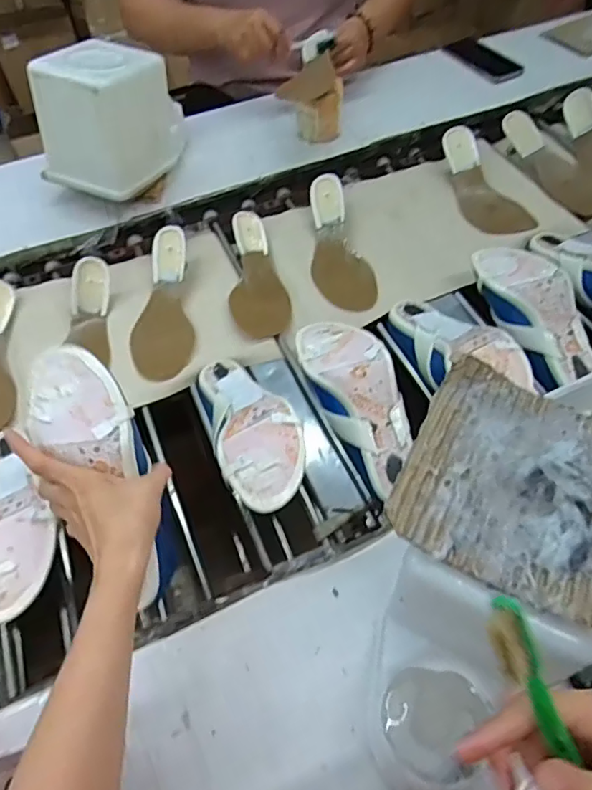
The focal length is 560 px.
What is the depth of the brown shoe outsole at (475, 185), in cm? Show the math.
Opposite edges: (446, 132), (518, 233)
Actual span ≈ 21.1 cm
Apparent span = √((518 - 446)² + (233 - 132)²) = 124 px
Depth = focal length · actual span / apparent span = 560 · 21.1 / 124 = 95.3 cm
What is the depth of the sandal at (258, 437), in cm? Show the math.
Opposite edges: (230, 360), (269, 514)
Actual span ≈ 17.8 cm
Apparent span = √((269 - 230)² + (514 - 360)²) = 159 px
Depth = focal length · actual span / apparent span = 560 · 17.8 / 159 = 62.7 cm
